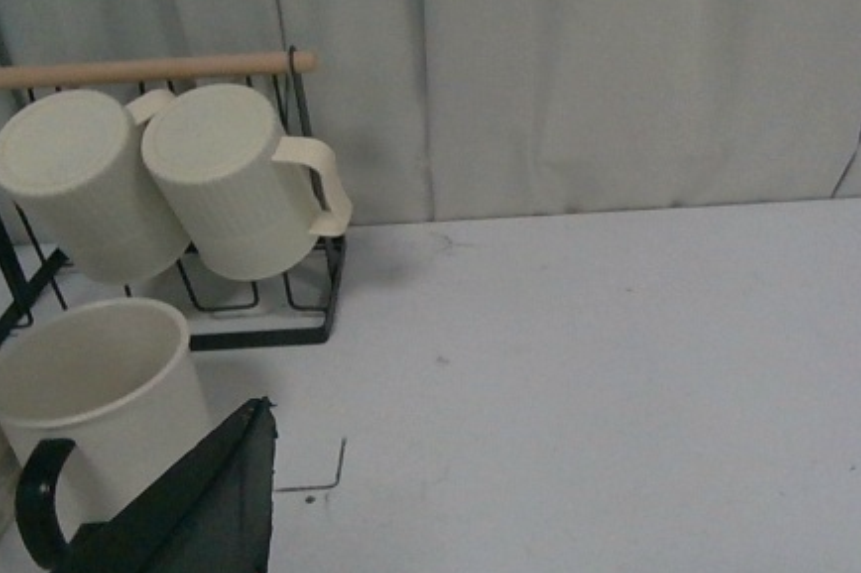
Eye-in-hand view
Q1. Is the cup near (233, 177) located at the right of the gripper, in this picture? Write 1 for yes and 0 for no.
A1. 0

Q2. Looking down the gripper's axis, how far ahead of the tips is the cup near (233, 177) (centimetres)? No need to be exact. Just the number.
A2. 30

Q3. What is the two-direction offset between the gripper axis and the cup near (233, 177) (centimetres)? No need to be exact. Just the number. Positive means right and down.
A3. [-15, 12]

